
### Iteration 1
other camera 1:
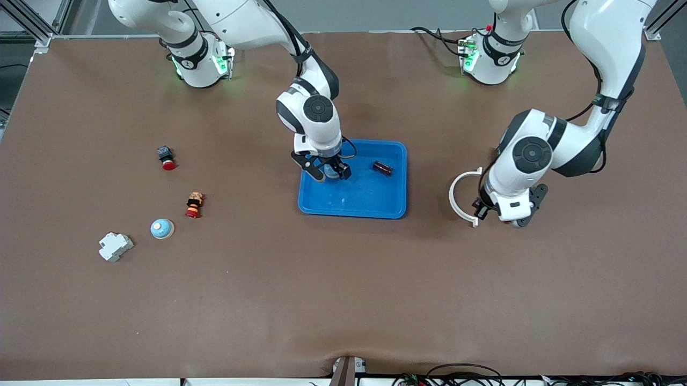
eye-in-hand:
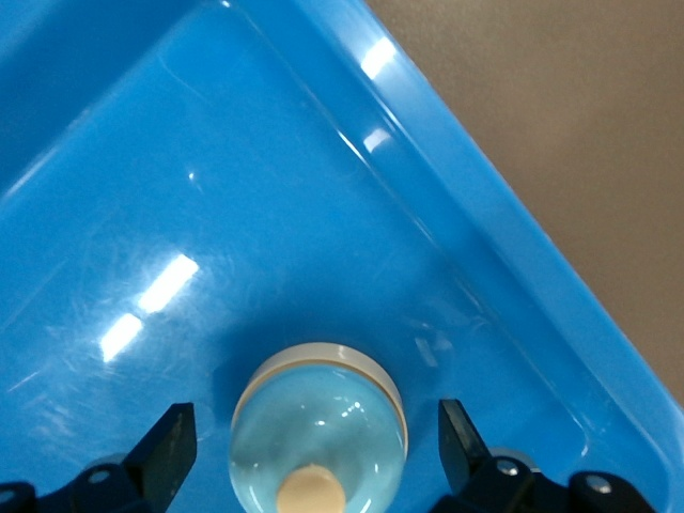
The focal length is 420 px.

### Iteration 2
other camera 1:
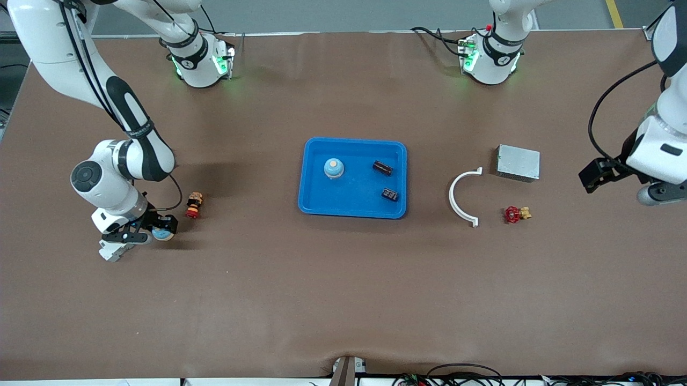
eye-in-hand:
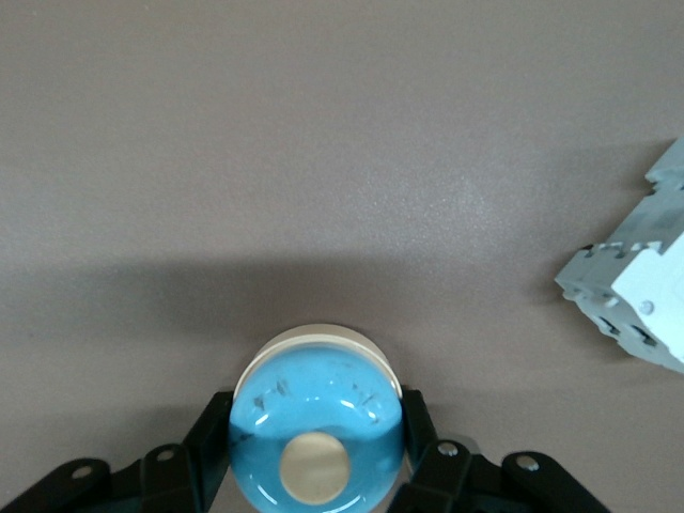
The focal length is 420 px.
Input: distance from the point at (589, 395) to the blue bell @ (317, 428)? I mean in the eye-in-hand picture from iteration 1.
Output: Approximately 92 mm.
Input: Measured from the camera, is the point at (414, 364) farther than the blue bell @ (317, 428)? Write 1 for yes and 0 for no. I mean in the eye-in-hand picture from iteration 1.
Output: 1
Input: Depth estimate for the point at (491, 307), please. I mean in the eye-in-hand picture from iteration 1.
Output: Approximately 151 mm.
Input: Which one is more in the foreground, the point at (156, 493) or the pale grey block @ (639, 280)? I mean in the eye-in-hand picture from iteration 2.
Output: The point at (156, 493).
